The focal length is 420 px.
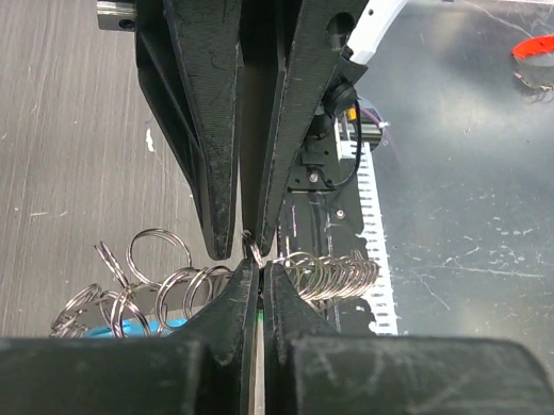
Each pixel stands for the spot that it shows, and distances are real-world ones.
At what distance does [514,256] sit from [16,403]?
1.934ft

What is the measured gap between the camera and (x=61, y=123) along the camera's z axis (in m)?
0.501

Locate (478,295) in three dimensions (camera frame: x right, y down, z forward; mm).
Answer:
(240, 105, 498)

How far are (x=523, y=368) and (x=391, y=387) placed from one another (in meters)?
0.011

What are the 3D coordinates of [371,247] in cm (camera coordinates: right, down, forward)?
(11.2, 4.8, 50.1)

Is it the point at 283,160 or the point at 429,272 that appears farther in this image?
the point at 429,272

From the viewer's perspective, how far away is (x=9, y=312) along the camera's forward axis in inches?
16.15

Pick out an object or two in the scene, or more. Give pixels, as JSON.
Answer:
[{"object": "keyring", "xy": [179, 282]}]

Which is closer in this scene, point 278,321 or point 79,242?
point 278,321

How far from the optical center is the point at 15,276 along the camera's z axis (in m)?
0.424

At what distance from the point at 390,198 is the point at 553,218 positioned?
22.6 cm

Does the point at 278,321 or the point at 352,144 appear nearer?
the point at 278,321

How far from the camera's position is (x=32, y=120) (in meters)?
0.496

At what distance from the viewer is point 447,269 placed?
0.505 m

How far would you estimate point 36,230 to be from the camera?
1.465ft

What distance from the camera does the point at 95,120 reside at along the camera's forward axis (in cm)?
50.9

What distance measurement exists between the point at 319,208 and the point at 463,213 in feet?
0.625

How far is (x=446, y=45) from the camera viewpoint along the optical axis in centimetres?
65.4
